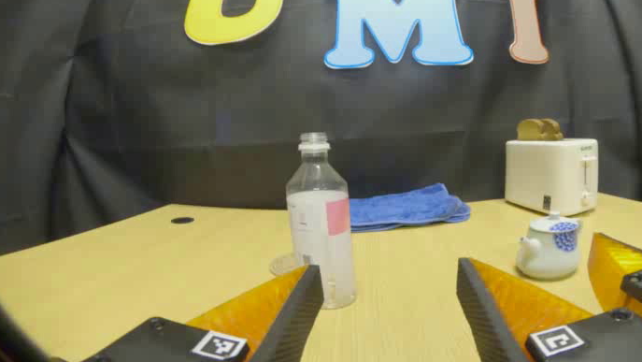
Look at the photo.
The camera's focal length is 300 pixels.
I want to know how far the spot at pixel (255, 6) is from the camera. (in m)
~0.682 metres.
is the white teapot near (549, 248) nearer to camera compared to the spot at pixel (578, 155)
Yes.
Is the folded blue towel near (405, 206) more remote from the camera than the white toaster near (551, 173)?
Yes.
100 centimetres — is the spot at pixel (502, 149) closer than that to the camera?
Yes.
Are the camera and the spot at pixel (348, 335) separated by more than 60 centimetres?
No.
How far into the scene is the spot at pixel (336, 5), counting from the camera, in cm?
~64.6 centimetres.
